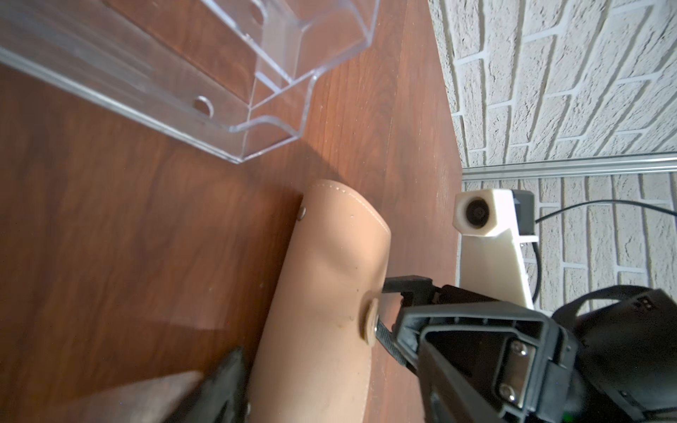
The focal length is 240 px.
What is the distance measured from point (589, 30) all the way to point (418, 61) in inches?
10.97

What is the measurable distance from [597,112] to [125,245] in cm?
75.1

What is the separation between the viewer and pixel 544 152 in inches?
24.73

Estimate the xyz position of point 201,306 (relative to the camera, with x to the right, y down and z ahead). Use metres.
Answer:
(-0.048, 0.030, 0.086)

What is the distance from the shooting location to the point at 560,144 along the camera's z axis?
0.590 meters

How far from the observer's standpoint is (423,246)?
0.354 metres

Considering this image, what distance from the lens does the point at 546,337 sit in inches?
5.54

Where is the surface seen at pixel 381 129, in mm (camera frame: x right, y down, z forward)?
(44, -74, 213)

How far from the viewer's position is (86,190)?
0.061m

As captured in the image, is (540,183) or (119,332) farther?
(540,183)

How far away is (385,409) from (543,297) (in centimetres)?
62.3

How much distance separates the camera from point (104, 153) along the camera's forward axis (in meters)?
0.064

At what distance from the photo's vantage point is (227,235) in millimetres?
93

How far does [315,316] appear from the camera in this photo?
0.307 ft

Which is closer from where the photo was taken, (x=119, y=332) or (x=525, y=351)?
(x=119, y=332)

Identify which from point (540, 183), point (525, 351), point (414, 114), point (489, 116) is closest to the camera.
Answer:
point (525, 351)
